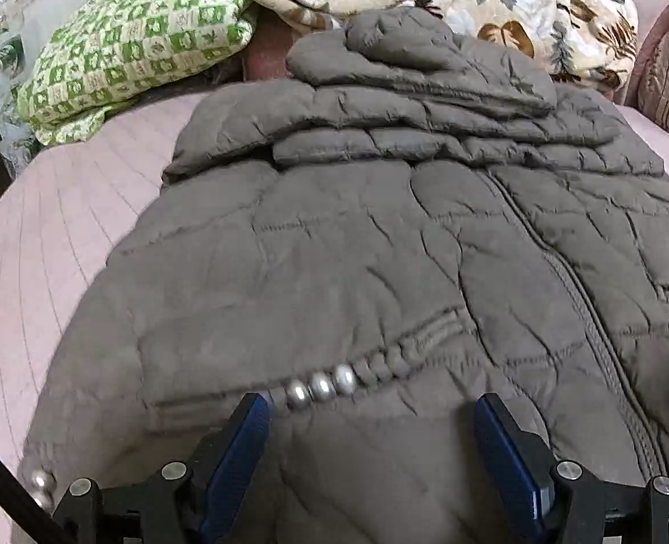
Q: Guess how far the green checked pillow at (144, 48) is from the lens. Report lengths in inches. Reply in plain English.
A: The camera is separated from the green checked pillow at (144, 48) by 17.0 in.
Q: the grey quilted jacket at (404, 266) further than 9 in from cam
A: No.
Q: Camera-to-point (381, 81) range in inches? Reply in plain English.
A: The camera is separated from point (381, 81) by 10.0 in.
Q: Compute the norm of the vector from the green checked pillow at (144, 48) to the grey quilted jacket at (404, 266). Report lengths in inches. Reply in plain English.
A: The distance of the green checked pillow at (144, 48) from the grey quilted jacket at (404, 266) is about 22.7 in.
Q: What is the distance between the camera and point (145, 42) in inches? Reply in plain English.
A: From where the picture was taken, point (145, 42) is about 16.7 in away.
